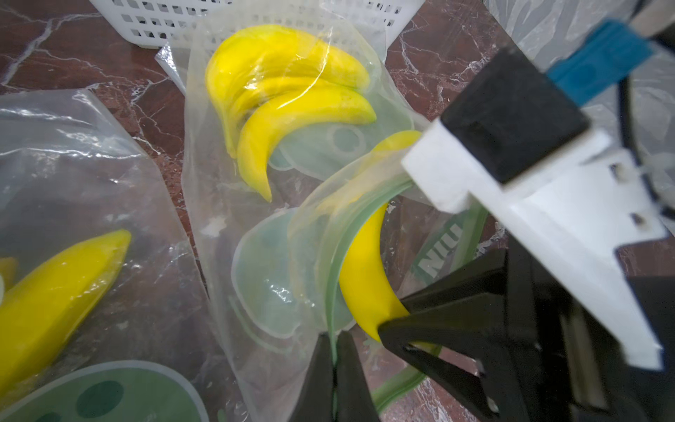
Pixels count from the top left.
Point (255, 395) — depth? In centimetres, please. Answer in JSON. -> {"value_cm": 15}
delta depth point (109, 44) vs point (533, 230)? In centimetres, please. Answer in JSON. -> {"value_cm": 16}
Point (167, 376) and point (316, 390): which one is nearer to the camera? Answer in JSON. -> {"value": "point (316, 390)"}
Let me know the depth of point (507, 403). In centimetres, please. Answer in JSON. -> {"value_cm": 9}
